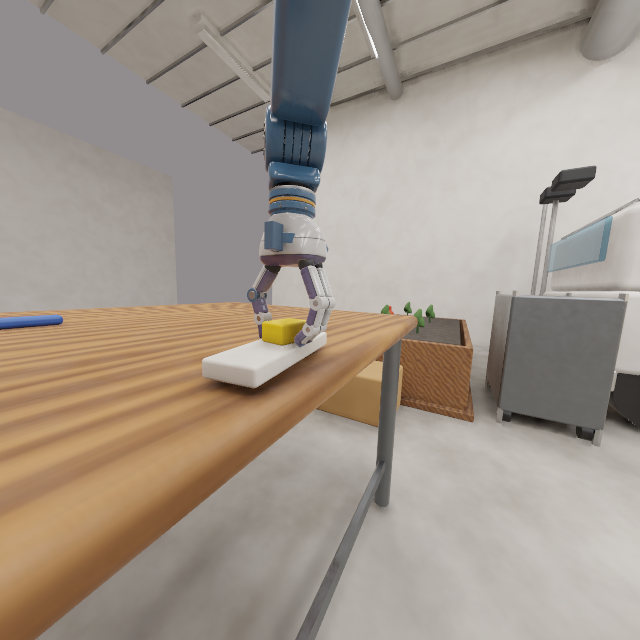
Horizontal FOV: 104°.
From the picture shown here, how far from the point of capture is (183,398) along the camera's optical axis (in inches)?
9.22

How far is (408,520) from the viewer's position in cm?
104.9

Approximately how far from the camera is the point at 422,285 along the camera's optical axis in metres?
4.925

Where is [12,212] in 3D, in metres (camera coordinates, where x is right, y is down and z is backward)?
(-7.571, -2.647, -6.155)

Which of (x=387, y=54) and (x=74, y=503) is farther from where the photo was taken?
(x=387, y=54)

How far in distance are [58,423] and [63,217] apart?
10109 mm

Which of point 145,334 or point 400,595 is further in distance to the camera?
point 400,595

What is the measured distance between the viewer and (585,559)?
0.917m

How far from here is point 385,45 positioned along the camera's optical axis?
3790mm

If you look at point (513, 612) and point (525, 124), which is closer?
point (513, 612)

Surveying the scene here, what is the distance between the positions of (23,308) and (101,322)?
361.14 inches

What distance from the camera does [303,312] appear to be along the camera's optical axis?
41.63 inches

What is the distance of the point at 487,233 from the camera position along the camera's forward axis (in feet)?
14.244

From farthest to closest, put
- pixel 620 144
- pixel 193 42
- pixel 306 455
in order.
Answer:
pixel 193 42 → pixel 620 144 → pixel 306 455

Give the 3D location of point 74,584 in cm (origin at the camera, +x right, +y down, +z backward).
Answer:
(-10.8, 11.7, -11.0)

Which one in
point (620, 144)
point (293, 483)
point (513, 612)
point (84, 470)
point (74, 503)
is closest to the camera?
point (74, 503)

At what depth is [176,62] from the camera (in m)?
4.476

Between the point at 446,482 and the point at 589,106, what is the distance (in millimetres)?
5608

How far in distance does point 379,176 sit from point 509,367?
15.321ft

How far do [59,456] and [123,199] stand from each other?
10.867m

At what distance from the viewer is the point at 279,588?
0.799m

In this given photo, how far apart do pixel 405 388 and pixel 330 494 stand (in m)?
1.181

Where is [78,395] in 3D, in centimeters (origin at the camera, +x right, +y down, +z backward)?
(-22.5, 7.0, -23.3)
